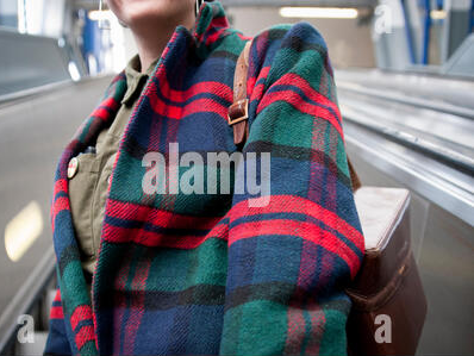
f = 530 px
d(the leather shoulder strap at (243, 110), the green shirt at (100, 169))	23 centimetres
